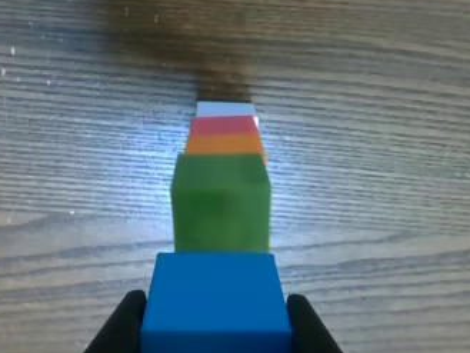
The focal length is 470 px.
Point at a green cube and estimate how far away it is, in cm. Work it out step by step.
Position in the image: (222, 187)
Opposite edges: (172, 203), (269, 203)
Apparent span = 269 - 172 = 97 px
True span ≈ 2.5 cm
Distance from the camera = focal length × true span / apparent span = 470 × 2.5 / 97 = 12.1 cm
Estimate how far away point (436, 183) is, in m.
0.231
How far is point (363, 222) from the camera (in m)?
0.238
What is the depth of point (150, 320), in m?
0.080
